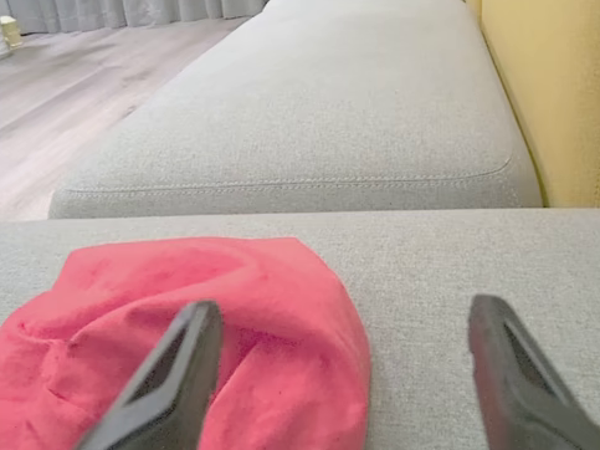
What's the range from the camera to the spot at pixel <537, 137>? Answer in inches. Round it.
Somewhere near 28 in.
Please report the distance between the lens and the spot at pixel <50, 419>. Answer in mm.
215 mm.
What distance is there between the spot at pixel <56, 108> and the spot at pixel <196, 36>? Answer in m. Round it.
Roughly 1.26 m in a straight line.
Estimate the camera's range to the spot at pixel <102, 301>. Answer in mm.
Approximately 259 mm.
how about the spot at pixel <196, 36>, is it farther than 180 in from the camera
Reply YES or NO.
NO
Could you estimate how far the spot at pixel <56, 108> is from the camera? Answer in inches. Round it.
Maybe 93 in.
